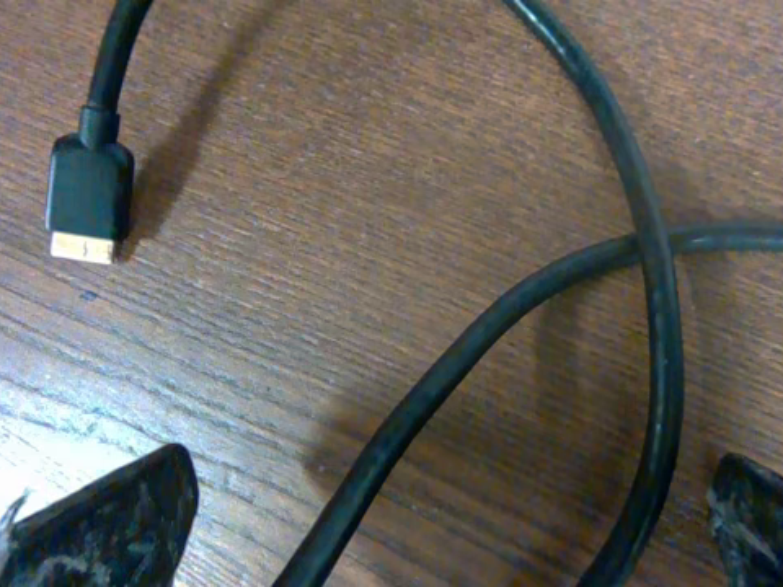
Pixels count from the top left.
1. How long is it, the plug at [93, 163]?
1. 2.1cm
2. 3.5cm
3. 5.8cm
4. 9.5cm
2.
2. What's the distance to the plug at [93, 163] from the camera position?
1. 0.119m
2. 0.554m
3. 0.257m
1.
